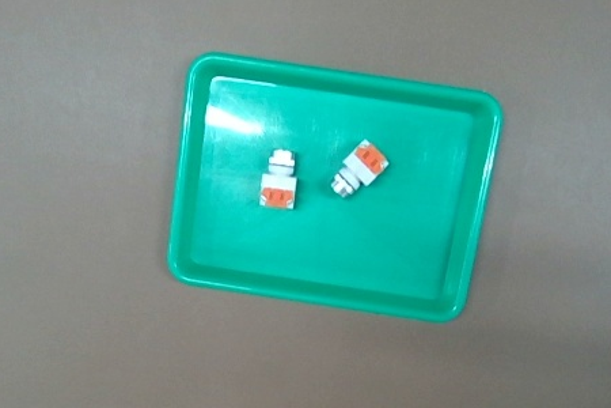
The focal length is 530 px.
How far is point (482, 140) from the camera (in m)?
0.56
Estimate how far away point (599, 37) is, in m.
0.56
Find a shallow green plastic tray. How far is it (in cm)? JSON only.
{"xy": [389, 249], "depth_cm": 60.5}
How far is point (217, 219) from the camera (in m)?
0.61
